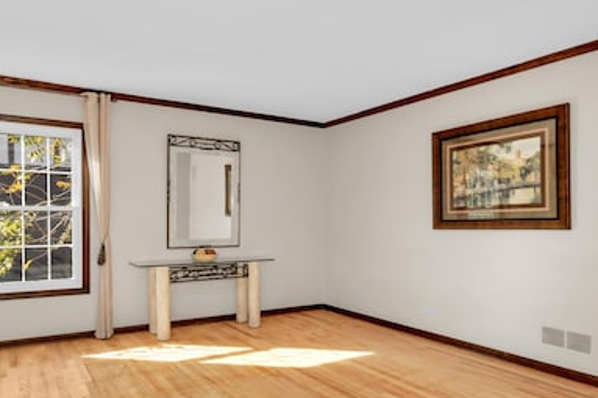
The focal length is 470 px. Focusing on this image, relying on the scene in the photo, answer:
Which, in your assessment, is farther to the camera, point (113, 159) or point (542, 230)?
point (113, 159)

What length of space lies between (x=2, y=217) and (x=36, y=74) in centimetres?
151

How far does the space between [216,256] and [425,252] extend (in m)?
2.45

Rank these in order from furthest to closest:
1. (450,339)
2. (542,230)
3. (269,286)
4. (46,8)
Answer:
1. (269,286)
2. (450,339)
3. (542,230)
4. (46,8)

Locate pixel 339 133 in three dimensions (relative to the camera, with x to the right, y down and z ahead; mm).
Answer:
(555, -930, 6677)

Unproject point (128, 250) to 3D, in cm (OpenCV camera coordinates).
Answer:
(-197, 59, 523)

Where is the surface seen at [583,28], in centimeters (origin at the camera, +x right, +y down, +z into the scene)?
(210, -126, 363)

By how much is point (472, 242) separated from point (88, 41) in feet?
13.1

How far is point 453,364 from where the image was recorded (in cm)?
429

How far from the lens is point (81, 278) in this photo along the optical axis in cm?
494

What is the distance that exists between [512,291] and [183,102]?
409 cm

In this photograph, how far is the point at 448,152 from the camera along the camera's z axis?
16.6 ft

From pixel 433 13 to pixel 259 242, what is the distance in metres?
3.83

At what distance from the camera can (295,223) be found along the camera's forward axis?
21.7 ft

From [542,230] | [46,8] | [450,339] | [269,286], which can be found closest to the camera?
[46,8]

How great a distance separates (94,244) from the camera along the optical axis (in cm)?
499

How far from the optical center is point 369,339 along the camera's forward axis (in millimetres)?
5124

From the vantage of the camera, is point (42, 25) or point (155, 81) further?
point (155, 81)

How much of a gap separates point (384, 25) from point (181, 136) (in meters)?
3.02

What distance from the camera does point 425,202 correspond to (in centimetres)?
534

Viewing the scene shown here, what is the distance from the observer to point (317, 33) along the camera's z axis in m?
3.60

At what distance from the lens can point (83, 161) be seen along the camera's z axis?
4981 millimetres

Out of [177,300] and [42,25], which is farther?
[177,300]
